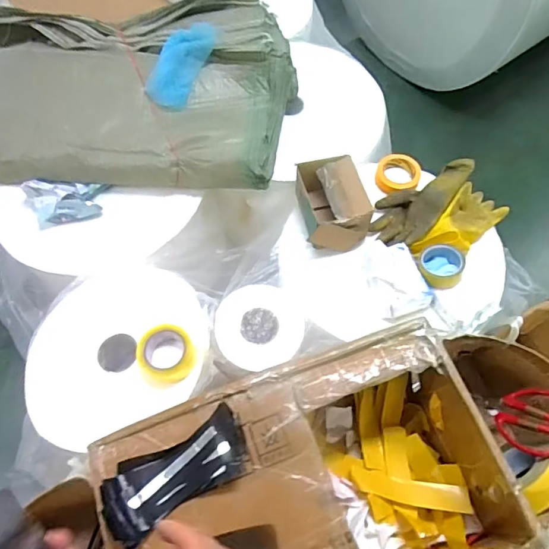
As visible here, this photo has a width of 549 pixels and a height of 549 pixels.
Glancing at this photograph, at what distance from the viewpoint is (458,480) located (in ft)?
2.138

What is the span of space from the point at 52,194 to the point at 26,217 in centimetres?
8.5

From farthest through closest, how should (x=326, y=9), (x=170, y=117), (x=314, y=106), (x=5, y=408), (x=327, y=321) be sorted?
(x=326, y=9)
(x=5, y=408)
(x=314, y=106)
(x=170, y=117)
(x=327, y=321)

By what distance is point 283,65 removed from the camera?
3.850 feet

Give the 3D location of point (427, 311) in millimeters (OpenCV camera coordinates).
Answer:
(329, 80, 988)

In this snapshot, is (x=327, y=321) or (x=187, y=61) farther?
(x=187, y=61)

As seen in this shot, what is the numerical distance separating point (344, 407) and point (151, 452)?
29.4 cm

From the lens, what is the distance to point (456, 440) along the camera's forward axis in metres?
0.652

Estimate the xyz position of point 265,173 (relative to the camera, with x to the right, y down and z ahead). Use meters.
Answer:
(-0.022, -0.243, 1.102)

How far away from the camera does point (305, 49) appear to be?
126.6 cm

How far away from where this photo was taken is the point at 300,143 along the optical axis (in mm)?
1241

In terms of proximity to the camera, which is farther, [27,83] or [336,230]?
[27,83]

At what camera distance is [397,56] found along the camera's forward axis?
205.2cm

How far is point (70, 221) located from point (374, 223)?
2.389ft

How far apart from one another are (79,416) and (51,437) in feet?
0.200

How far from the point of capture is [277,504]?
57.9 cm

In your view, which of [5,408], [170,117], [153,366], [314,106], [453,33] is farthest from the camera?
[453,33]

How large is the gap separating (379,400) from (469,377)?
0.587ft

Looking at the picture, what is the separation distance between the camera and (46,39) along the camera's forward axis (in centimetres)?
120.0

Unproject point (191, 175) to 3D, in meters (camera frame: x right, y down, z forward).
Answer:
(-0.198, -0.234, 1.089)

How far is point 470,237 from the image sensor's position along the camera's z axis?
105.8 cm

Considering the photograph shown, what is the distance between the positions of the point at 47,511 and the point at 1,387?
1139 millimetres

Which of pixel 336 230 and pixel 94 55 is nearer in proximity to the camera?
pixel 336 230
